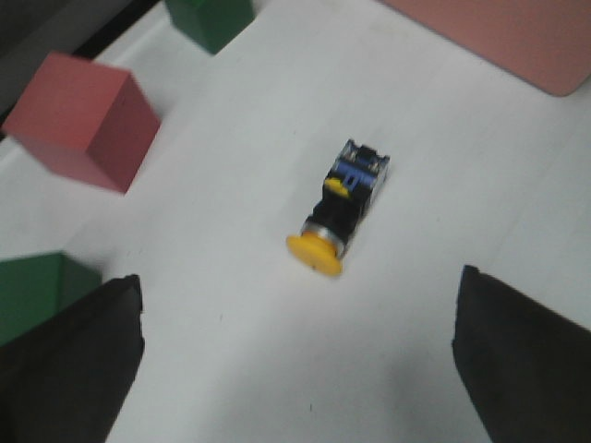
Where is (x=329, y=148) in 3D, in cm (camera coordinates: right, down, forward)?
(2.3, -3.7, 32.0)

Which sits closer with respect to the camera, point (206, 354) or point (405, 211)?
point (206, 354)

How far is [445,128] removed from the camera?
12.45 inches

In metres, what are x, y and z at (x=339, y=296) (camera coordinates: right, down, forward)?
(0.027, 0.059, 0.279)

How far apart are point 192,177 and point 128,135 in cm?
5.0

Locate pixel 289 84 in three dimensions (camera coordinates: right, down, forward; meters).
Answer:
(-0.005, -0.089, 0.344)

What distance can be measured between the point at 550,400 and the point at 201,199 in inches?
10.34

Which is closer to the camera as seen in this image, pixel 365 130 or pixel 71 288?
pixel 71 288

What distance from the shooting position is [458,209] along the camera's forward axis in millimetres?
293

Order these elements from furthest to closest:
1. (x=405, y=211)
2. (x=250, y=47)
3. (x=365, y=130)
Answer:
(x=250, y=47) → (x=365, y=130) → (x=405, y=211)

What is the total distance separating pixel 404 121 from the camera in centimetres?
32.2

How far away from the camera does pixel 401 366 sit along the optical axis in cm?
26.0

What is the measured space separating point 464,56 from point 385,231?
150mm

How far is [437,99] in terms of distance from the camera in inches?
12.84

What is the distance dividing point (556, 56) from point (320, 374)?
245 millimetres

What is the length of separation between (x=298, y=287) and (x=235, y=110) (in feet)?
0.466

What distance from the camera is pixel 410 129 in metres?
0.319

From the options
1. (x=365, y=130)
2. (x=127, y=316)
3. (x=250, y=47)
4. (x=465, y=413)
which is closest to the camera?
(x=127, y=316)

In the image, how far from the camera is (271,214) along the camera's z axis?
30.4 cm

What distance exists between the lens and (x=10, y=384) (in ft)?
0.207

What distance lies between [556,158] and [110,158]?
0.944ft

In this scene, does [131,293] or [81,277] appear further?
[81,277]

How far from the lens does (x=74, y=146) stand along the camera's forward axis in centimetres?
26.6
